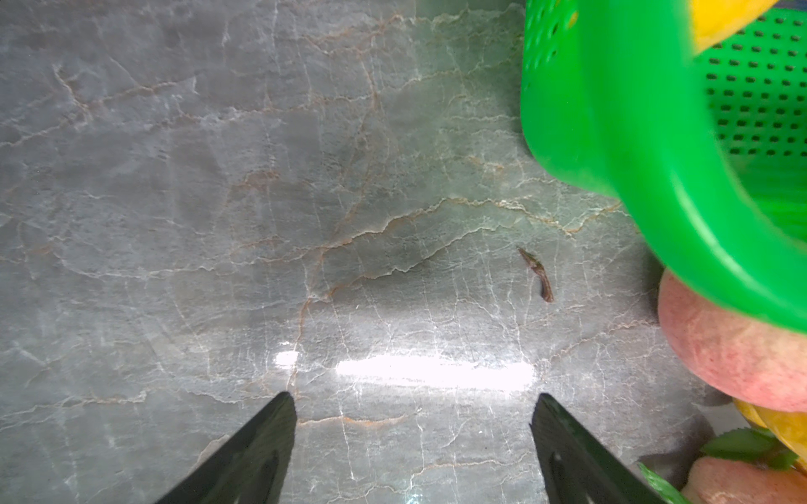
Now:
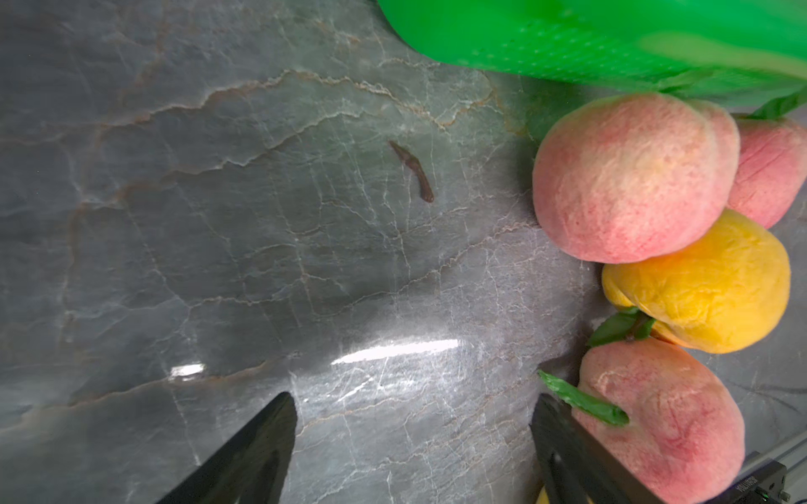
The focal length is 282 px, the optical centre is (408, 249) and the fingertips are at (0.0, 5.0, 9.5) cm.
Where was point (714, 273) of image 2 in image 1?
out of view
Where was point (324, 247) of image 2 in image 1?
[455, 334]
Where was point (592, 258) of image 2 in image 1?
[724, 390]
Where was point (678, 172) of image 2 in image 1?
out of view
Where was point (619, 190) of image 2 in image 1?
[770, 350]
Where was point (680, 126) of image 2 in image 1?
out of view
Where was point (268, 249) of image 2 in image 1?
[415, 333]
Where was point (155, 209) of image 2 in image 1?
[347, 302]
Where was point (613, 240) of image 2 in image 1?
[754, 390]
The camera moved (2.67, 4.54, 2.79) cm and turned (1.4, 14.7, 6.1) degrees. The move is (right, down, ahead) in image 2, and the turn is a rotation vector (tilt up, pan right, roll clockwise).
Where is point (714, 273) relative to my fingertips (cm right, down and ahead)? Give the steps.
In image 1: out of view, so can't triangulate
Depth by eye ≈ 13.4 cm
Right of the camera = (x − centre x) × depth ÷ focal length = (714 − 408) × 13.4 ÷ 282 = 14.5 cm
Down from the camera = (y − centre y) × depth ÷ focal length = (273 − 249) × 13.4 ÷ 282 = 1.1 cm
From the fingertips = (right, down, depth) − fingertips = (14.5, 1.1, 13.4) − (0.0, 5.0, 9.5) = (14.5, -3.9, 3.9) cm
Between the fingers? no
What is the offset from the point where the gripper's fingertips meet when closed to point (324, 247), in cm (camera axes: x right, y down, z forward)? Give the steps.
In image 1: (455, 334)
Lens distortion: small
Without the rotation = (455, 334) rotated by (-1.4, -14.7, -6.1) degrees = (391, 339)
Shift in y = 339 − 247 = 92 px
Pixels from centre = 339 − 249 = 90 px
Depth = (focal length × move down − pixels from centre × move ahead) ÷ shift = (282 × 4.54 − 90 × 2.79) ÷ 92 = (1280.28 − 251.1) ÷ 92 = 1029.18 ÷ 92 = 11.2 cm
Right of the camera = (x − centre x) × depth ÷ focal length = (324 − 408) × 11.2 ÷ 282 = -3.3 cm
Down from the camera = (y − centre y) × depth ÷ focal length = (247 − 249) × 11.2 ÷ 282 = -0.1 cm
From the fingertips = (right, down, depth) − fingertips = (-3.3, -0.1, 11.2) − (0.0, 5.0, 9.5) = (-3.3, -5.1, 1.7) cm
Between the fingers? no
